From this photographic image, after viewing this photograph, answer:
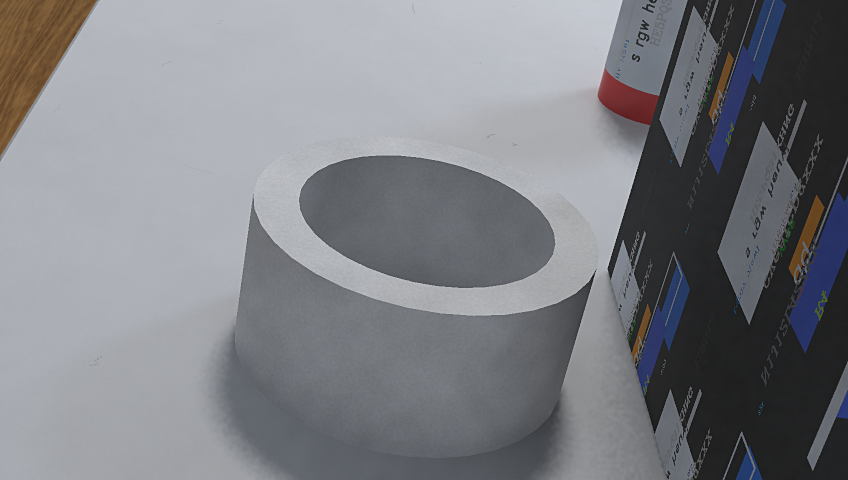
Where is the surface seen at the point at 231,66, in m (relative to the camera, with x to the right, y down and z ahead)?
(-0.084, -0.076, 0.564)

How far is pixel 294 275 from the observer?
0.345 m

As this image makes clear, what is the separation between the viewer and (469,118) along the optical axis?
563 millimetres

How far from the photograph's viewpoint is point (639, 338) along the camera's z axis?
416mm

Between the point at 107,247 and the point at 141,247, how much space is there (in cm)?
1.1

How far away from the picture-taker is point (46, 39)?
2574mm

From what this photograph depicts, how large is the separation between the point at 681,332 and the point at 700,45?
0.295ft

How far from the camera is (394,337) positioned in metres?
0.338

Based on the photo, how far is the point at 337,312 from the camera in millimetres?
340

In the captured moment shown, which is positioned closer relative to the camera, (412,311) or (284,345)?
(412,311)

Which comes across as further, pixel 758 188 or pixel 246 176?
pixel 246 176

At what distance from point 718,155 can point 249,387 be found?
14.9 centimetres

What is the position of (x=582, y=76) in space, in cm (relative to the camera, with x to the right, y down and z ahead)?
(7.7, -8.0, 63.2)

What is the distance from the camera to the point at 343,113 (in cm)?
54.4

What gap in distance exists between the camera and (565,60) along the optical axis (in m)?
0.647

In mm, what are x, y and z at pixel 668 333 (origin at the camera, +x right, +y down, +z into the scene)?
(73, 28, 387)

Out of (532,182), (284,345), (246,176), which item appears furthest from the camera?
(246,176)

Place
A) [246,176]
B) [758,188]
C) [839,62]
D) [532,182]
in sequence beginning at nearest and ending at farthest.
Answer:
[839,62], [758,188], [532,182], [246,176]

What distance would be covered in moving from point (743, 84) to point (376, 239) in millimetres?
131

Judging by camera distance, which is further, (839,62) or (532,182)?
(532,182)

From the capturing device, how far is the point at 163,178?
18.39 inches

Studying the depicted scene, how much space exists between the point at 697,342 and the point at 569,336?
0.036m

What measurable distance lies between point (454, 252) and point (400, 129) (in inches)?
5.05
